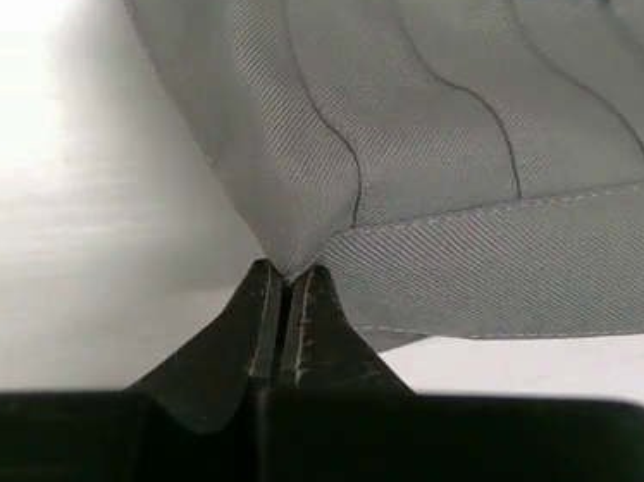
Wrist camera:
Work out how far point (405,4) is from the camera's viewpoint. about 22.2 cm
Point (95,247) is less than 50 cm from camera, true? yep
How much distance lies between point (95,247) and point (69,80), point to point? about 5.8 cm
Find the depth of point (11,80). about 21.5 cm
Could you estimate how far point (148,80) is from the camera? about 22.9 cm
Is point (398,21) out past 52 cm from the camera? nope
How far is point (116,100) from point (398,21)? about 9.9 cm
